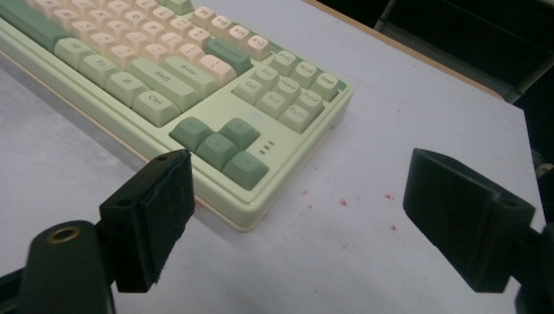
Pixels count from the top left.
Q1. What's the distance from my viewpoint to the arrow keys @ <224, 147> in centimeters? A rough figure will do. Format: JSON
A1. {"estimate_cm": 15}

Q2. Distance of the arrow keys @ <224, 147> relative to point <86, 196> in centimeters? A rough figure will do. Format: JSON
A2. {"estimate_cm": 8}

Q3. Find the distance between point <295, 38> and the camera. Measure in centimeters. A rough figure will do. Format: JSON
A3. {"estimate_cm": 34}

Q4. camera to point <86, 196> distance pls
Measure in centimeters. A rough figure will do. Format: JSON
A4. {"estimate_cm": 15}

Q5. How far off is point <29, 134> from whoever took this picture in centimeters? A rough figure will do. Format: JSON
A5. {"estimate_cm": 16}

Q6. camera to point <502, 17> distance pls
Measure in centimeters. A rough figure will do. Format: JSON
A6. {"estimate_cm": 126}

